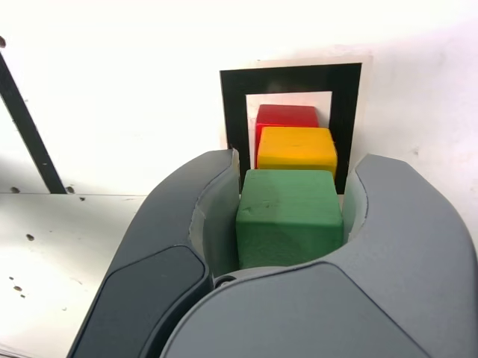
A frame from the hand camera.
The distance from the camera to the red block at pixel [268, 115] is 197 mm.
